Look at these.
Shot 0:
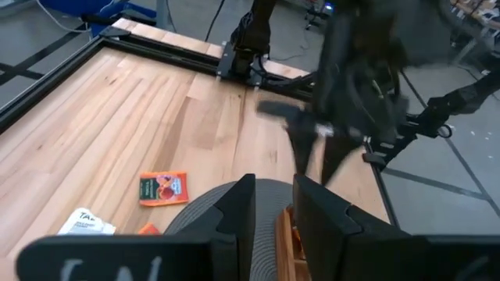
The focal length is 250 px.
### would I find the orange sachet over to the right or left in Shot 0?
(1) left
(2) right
1

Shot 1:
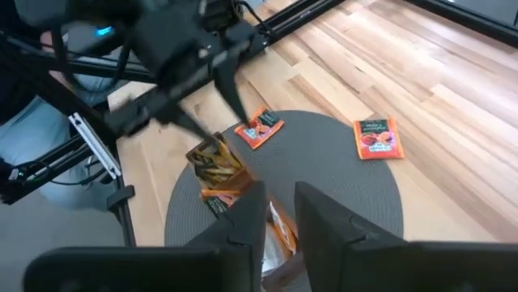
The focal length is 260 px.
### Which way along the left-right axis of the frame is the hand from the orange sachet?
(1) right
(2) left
2

